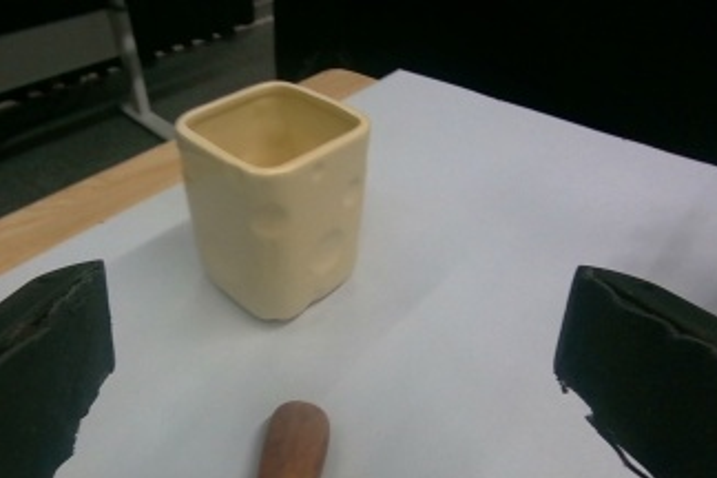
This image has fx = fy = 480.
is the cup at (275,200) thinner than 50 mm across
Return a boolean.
False
